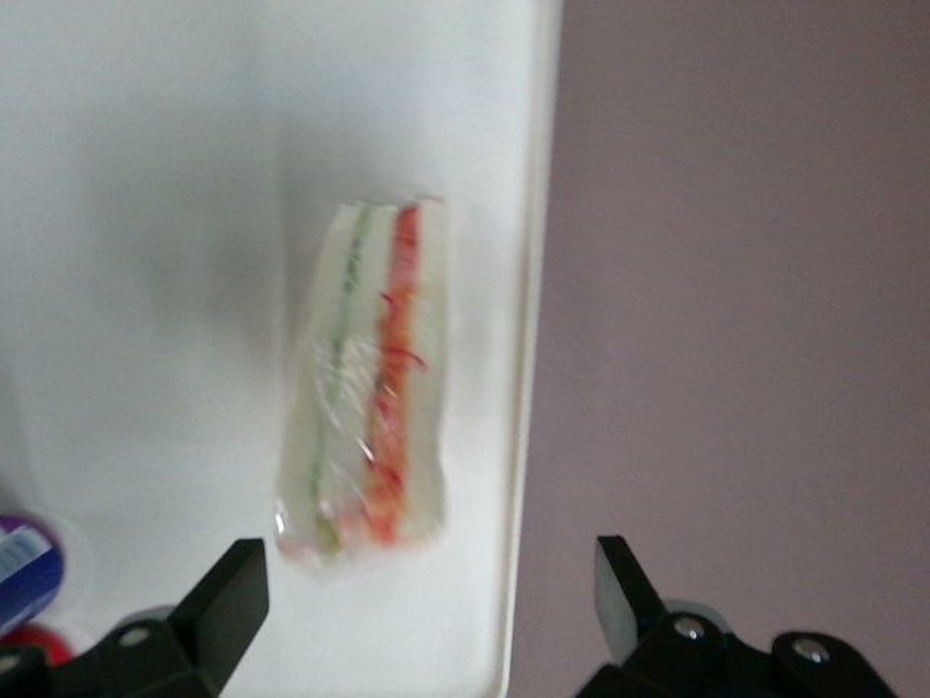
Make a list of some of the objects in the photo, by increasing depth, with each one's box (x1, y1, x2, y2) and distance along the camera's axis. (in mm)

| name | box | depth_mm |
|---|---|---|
| wrapped sandwich | [276, 199, 446, 560] | 190 |
| white plastic tray | [0, 0, 558, 698] | 236 |
| red round object | [0, 624, 73, 666] | 259 |

